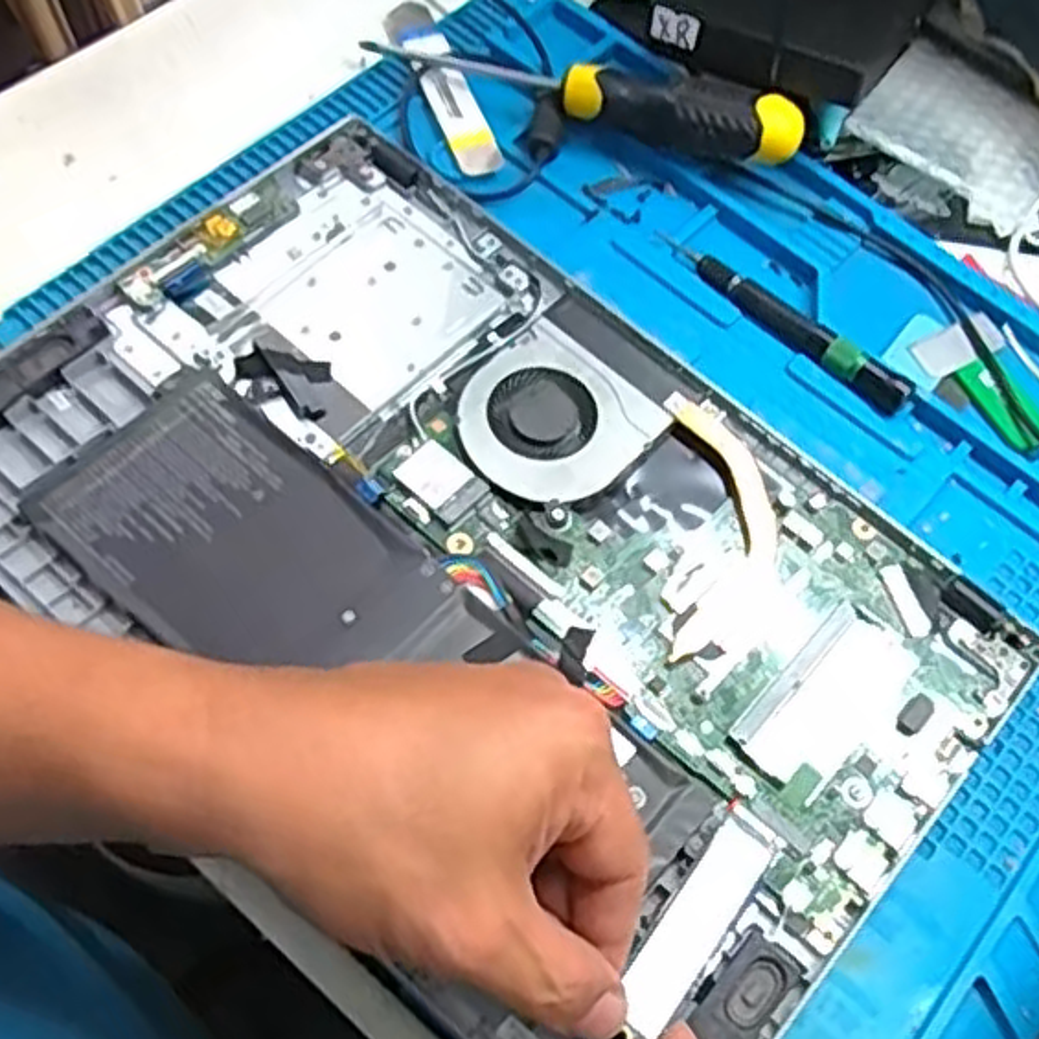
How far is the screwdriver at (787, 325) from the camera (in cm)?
43.8
